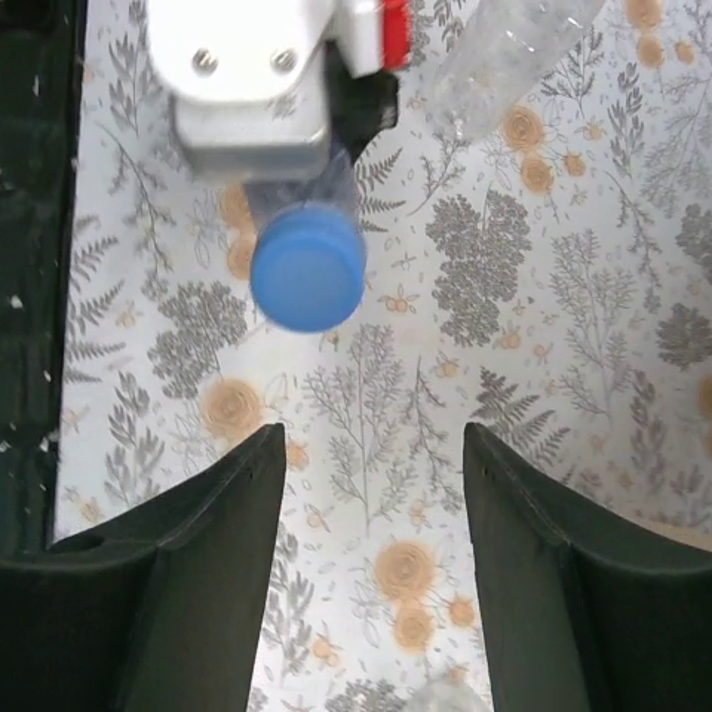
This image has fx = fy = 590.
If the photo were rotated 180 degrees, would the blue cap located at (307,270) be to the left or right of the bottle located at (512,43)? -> Right
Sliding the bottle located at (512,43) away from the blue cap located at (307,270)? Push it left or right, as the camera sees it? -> Right
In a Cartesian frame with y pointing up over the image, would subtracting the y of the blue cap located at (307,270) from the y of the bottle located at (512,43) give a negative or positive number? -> Positive
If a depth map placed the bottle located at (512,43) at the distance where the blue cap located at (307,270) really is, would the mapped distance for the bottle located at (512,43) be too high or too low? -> Too low
